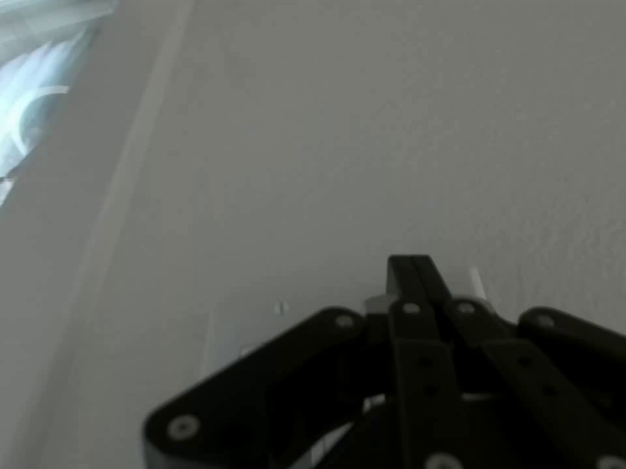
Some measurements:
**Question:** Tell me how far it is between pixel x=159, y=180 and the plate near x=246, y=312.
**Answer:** About 12.5 centimeters.

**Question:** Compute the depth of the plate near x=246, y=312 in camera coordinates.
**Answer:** Close to 20.4 centimeters.

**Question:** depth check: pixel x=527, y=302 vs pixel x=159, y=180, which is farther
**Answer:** Pixel x=159, y=180, by depth.

